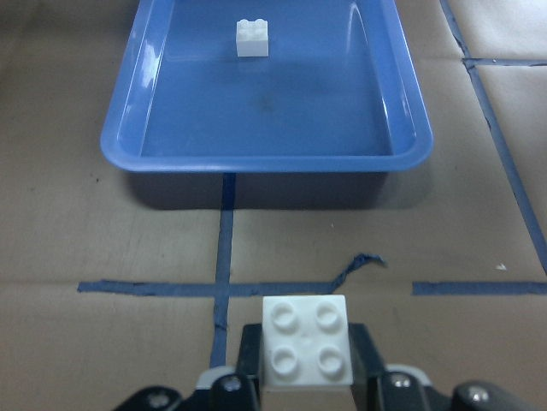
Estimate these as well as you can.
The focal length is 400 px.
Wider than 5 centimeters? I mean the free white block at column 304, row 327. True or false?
False
